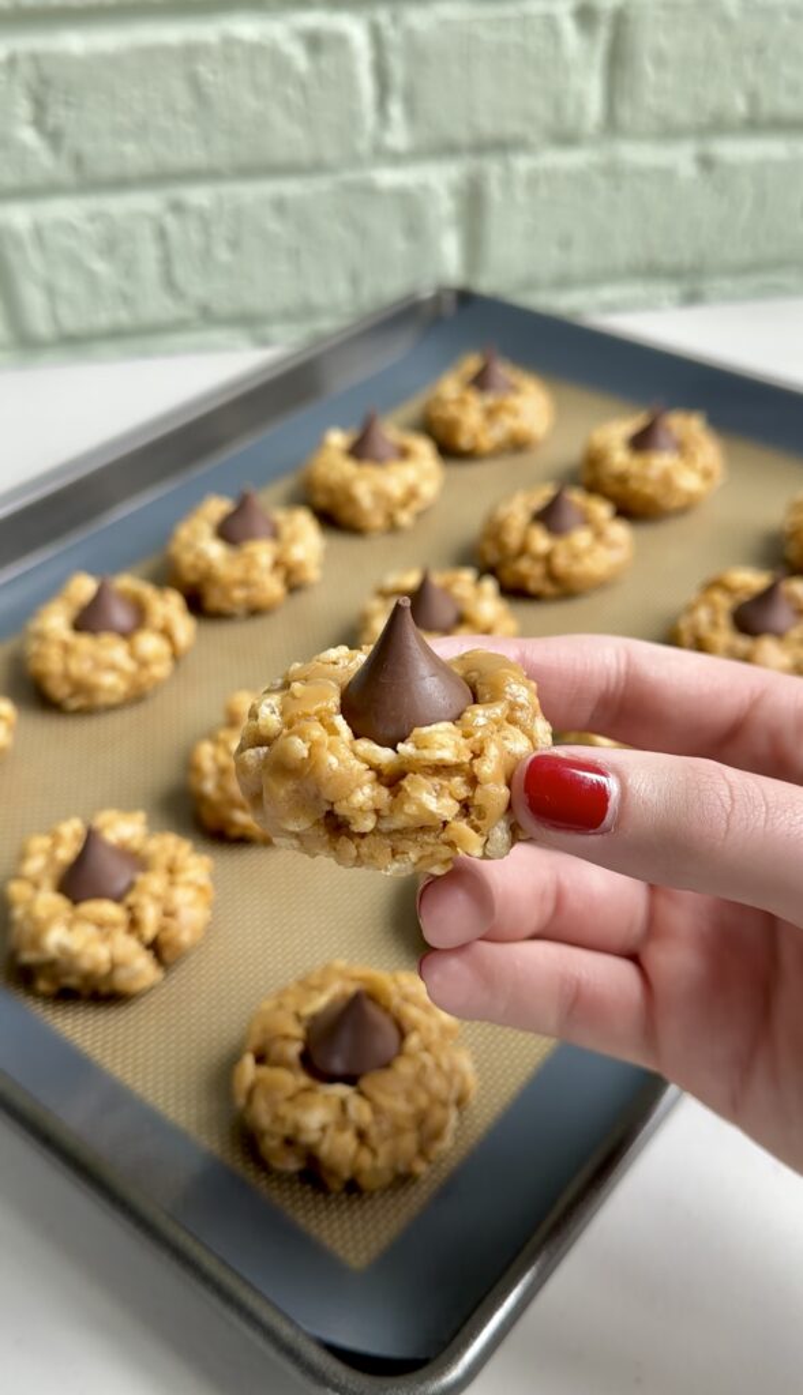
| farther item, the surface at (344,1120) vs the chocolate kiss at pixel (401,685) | the surface at (344,1120) |
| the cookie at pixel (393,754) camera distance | 29 cm |
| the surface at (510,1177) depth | 36 cm |
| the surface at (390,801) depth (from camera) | 29 cm |
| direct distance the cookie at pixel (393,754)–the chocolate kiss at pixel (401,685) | 1 cm |
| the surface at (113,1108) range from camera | 37 cm |
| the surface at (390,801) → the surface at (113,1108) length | 11 cm |
